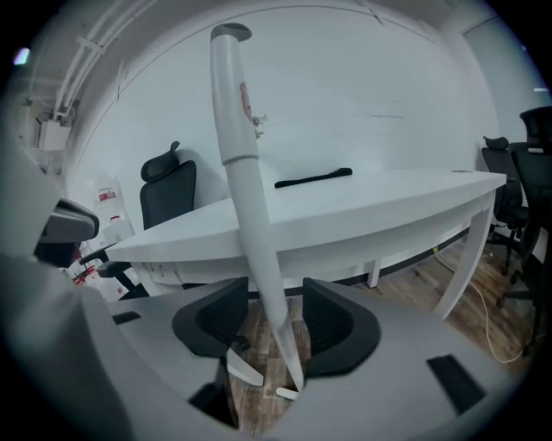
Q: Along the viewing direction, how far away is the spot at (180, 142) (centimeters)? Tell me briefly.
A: 59.5 centimetres.
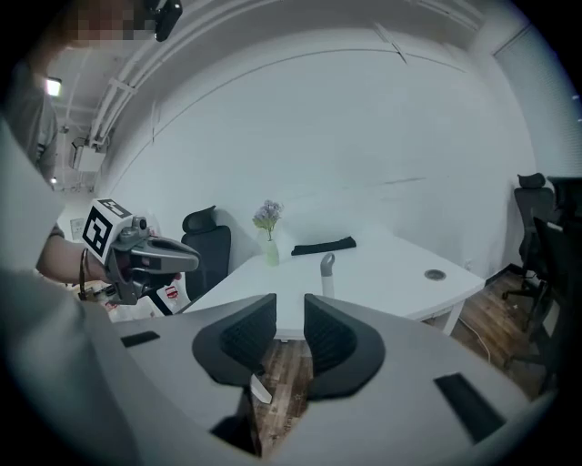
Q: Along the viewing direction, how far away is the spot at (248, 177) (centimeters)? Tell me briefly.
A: 80.9 centimetres.
